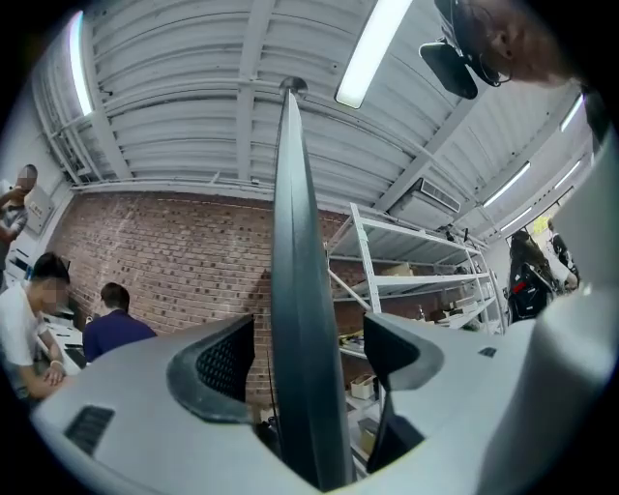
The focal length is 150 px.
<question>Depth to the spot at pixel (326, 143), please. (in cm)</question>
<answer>roughly 142.7 cm</answer>
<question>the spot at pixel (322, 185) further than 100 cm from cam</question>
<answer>yes</answer>
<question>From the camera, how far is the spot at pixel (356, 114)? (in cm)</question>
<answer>roughly 111.3 cm</answer>
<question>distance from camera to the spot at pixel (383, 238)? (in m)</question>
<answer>roughly 1.181 m</answer>
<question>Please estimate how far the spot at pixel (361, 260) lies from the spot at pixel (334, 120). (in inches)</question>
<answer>roughly 59.7 in</answer>
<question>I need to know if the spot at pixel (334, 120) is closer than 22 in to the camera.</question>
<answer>no</answer>
